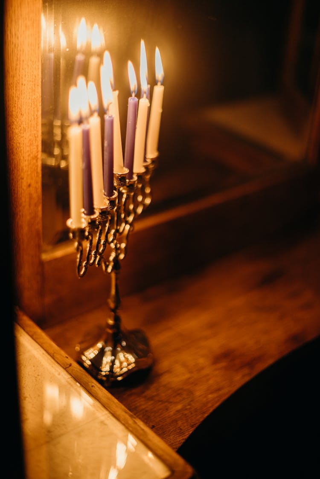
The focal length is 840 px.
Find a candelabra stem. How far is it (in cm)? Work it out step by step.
Location: (116, 344)
Edge pixels: (114, 382), (117, 257)
Span in the image = √((117 − 114)² + (382 − 257)²) = 125 px
True span ≈ 12.2 cm
Depth = focal length × true span / span in the image = 840 × 12.2 / 125 = 82.0 cm
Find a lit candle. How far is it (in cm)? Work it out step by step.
Location: (75, 159)
Edge pixels: (74, 86), (76, 227)
Span in the image = √((76 − 74)² + (227 − 86)²) = 141 px
True span ≈ 11.0 cm
Depth = focal length × true span / span in the image = 840 × 11.0 / 141 = 65.5 cm
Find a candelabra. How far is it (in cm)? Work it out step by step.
Location: (109, 257)
Edge pixels: (111, 384), (117, 172)
Span in the image = √((117 − 111)² + (384 − 172)²) = 212 px
True span ≈ 20.3 cm
Depth = focal length × true span / span in the image = 840 × 20.3 / 212 = 80.4 cm
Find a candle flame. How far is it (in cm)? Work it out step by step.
Location: (106, 88)
Edge pixels: (103, 65), (106, 112)
Span in the image = √((106 − 103)² + (112 − 65)²) = 47 px
True span ≈ 4.0 cm
Depth = focal length × true span / span in the image = 840 × 4.0 / 47 = 71.5 cm
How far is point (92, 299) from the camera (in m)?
0.910
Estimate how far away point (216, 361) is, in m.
0.857
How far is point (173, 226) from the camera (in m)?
0.962
